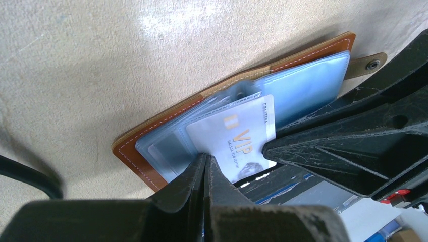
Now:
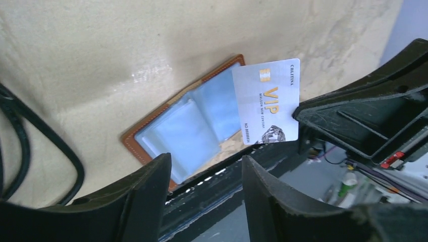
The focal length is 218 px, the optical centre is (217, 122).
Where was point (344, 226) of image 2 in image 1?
on the gripper
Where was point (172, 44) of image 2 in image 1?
out of view
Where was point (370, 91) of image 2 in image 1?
moved
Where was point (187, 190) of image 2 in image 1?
hidden
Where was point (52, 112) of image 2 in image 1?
out of view
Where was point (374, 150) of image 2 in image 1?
moved
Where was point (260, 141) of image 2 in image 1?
moved
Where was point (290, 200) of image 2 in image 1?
on the gripper
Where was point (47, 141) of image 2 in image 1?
out of view
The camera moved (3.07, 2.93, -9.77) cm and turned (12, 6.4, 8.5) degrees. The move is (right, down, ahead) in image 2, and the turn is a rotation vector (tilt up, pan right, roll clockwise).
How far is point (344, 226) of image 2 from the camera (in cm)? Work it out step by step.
Match in image 1: it moves with the camera, so can't triangulate
Depth by eye ≈ 3.6 cm
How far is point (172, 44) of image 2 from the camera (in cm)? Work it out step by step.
Match in image 1: out of view, so can't triangulate
Depth by eye ≈ 20.0 cm
